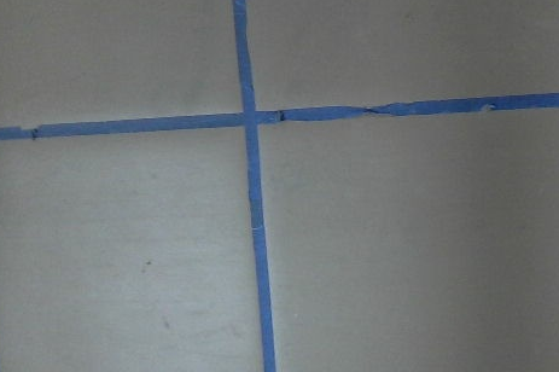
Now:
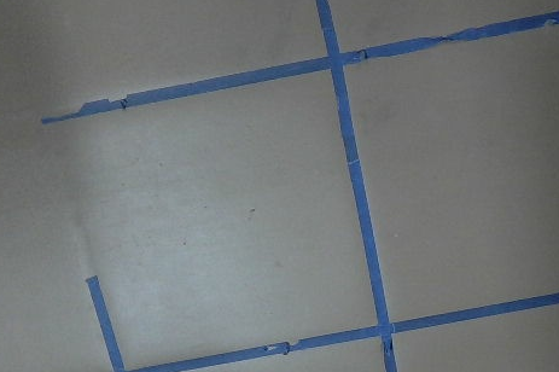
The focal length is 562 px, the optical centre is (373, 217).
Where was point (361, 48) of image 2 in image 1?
[278, 109]
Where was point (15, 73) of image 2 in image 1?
out of view
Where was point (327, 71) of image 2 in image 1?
[241, 129]
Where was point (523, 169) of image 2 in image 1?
[443, 265]
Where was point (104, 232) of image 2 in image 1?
[0, 261]
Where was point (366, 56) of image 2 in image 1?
[283, 117]
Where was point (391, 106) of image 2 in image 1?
[305, 175]
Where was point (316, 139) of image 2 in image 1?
[222, 198]
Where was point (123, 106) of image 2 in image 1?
[34, 137]
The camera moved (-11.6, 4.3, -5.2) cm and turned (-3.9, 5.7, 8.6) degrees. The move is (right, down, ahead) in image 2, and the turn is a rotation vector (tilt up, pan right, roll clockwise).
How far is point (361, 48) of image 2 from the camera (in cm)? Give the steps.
Match in image 1: (278, 109)
Lens distortion: small
With the camera's turn undone = (278, 109) rotated by (3.9, -5.7, -8.6) degrees = (199, 86)
Parallax in x = 199 − 361 = -162 px
Pixels from centre = 199 − 373 = -174 px
Depth = (focal length × move right − pixels from centre × move ahead) ÷ parallax = (562 × (-11.6) − (-174) × (-5.2)) ÷ (-162) = (-6519.2 − 904.8) ÷ (-162) = -7424 ÷ (-162) = 45.8 cm
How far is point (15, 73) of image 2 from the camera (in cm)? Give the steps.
Match in image 1: out of view, so can't triangulate
Depth ≈ 46.0 cm
